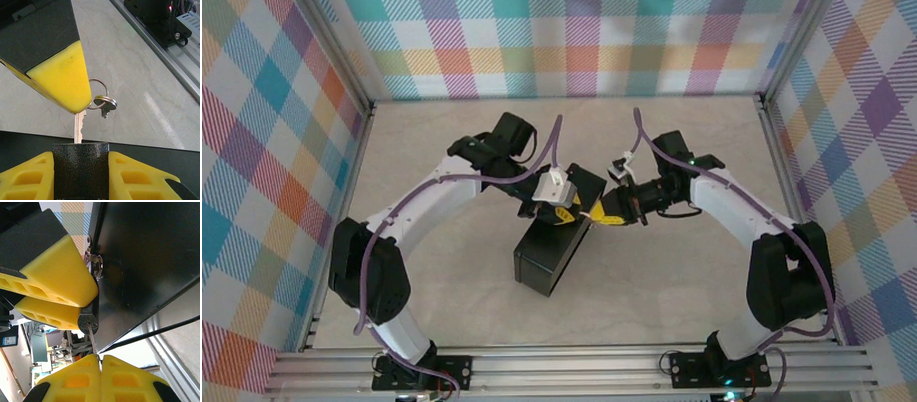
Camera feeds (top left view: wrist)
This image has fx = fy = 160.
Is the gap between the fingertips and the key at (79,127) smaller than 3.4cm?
yep

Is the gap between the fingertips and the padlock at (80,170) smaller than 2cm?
yep

